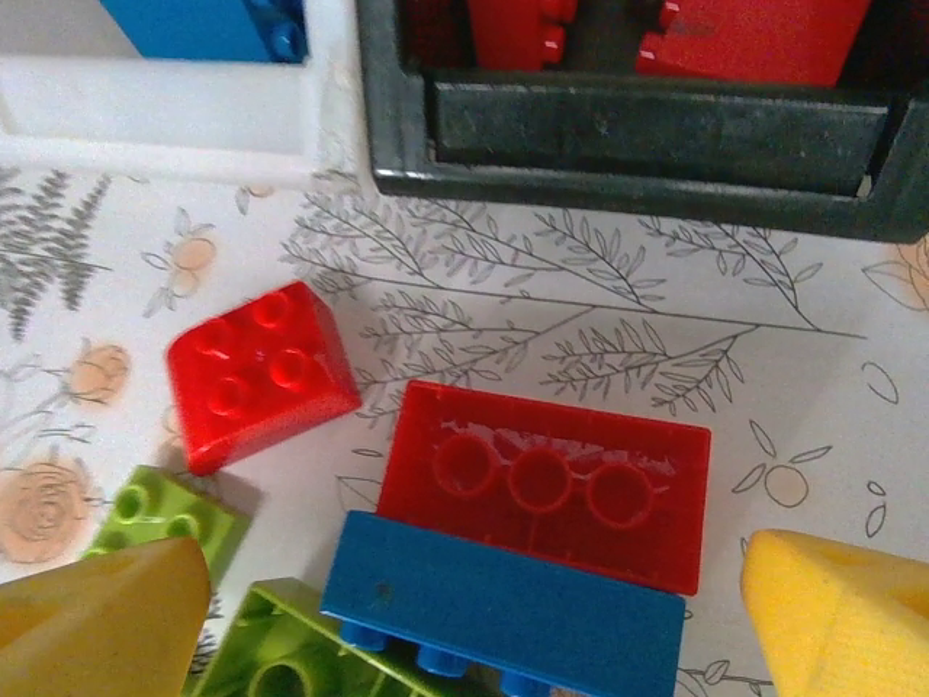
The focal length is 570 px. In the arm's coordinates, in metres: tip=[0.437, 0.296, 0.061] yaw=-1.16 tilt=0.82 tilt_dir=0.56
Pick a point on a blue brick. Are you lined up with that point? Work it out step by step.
Blue brick: pixel (546, 623)
Where the gripper would land if lowered vertically: (484, 564)
Error right in the picture ≈ 0.011 m
Error up in the picture ≈ -0.010 m
Picture right, in the arm's axes = (cos(yaw), sin(yaw)) = (cos(-1.16), sin(-1.16)) = (0.399, -0.917)
Picture up, in the arm's axes = (-sin(yaw), cos(yaw)) = (0.917, 0.399)
Move = error right × picture right + error up × picture up = 0.011 × (0.399, -0.917) + (-0.010) × (0.917, 0.399) = (-0.005, -0.014) m
New position = tip + move = (0.437, 0.296) + (-0.005, -0.014) = (0.432, 0.282) m
Distance to move = √((-0.005)² + (-0.014)²) = 0.015 m
Lined up (within 0.02 m)? 0.015 < 0.02, so yes
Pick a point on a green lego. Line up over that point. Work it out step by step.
Green lego: pixel (282, 649)
Where the gripper would land if lowered vertically: (484, 564)
Error right in the picture ≈ -0.049 m
Error up in the picture ≈ -0.017 m
Picture right, in the arm's axes = (cos(yaw), sin(yaw)) = (cos(-1.16), sin(-1.16)) = (0.399, -0.917)
Picture up, in the arm's axes = (-sin(yaw), cos(yaw)) = (0.917, 0.399)
Move = error right × picture right + error up × picture up = -0.049 × (0.399, -0.917) + (-0.017) × (0.917, 0.399) = (-0.035, 0.038) m
New position = tip + move = (0.437, 0.296) + (-0.035, 0.038) = (0.402, 0.334) m
Distance to move = √((-0.035)² + 0.038²) = 0.052 m
Already lined up (within 0.02 m)? 0.052 ≥ 0.02, so no
